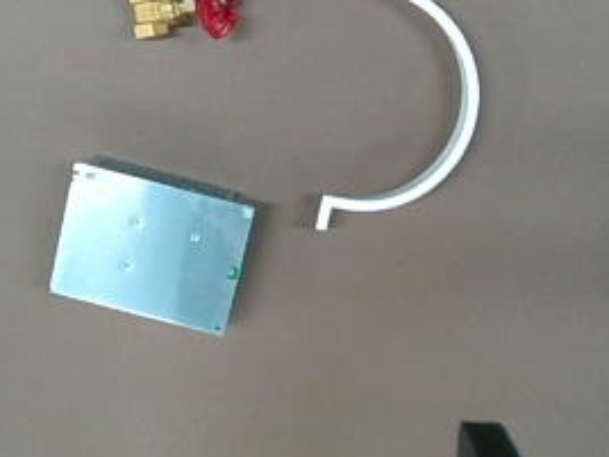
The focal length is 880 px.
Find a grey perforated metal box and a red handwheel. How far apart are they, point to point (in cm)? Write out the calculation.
Grey perforated metal box: at (151, 242), depth ≈ 61.9 cm
Red handwheel: at (217, 1), depth ≈ 58.5 cm
Gap across the image ≈ 17.1 cm
Depth gap = 61.9 − 58.5 = 3.4 cm
Straight-line distance = √(gap across the image² + depth gap²) = √(17.1² + 3.4²) = 17.4 cm
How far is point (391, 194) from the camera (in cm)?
61.9
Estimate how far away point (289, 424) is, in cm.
67.2
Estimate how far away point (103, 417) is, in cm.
68.2
